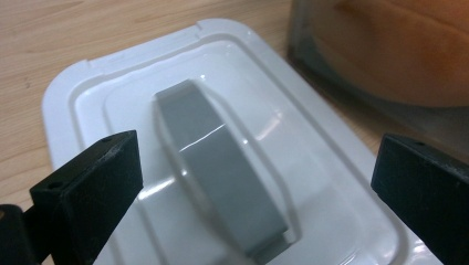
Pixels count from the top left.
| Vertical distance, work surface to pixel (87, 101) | 0.0 inches |
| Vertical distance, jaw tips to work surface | 1.7 inches |
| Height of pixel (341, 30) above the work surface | 1.6 inches |
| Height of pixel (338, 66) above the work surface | 0.6 inches |
